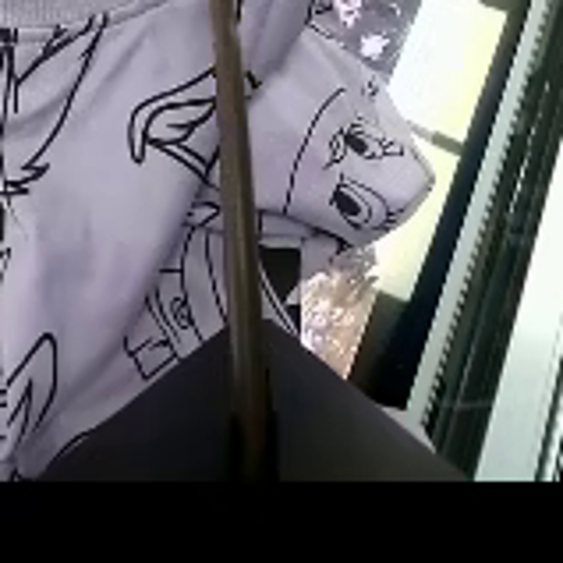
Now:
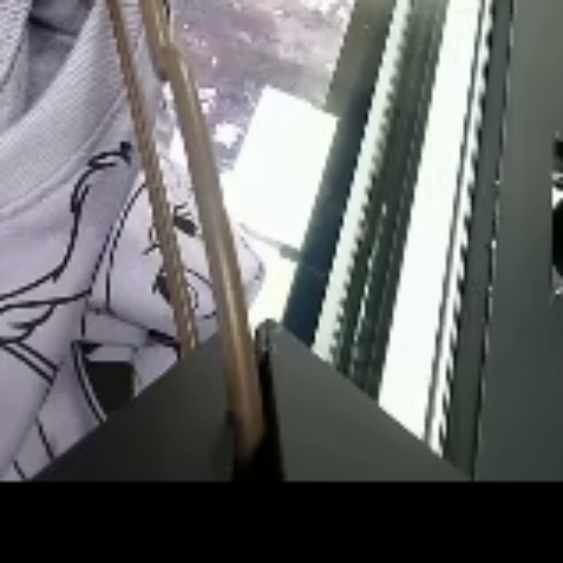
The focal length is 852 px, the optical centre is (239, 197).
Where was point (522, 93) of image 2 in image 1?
out of view
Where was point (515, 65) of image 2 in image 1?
out of view
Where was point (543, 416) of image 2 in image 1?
out of view
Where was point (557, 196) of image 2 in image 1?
out of view
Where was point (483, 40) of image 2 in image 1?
out of view
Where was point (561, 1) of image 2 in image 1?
out of view
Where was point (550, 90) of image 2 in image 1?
out of view
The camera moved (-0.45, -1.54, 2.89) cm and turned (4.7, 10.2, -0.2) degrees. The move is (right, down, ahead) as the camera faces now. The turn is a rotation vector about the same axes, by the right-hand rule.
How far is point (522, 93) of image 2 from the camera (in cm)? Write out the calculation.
In image 1: out of view, so can't triangulate
Estimated depth ~ 56.4 cm
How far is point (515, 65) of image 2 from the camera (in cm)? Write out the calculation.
In image 1: out of view, so can't triangulate
Estimated depth ~ 57.9 cm
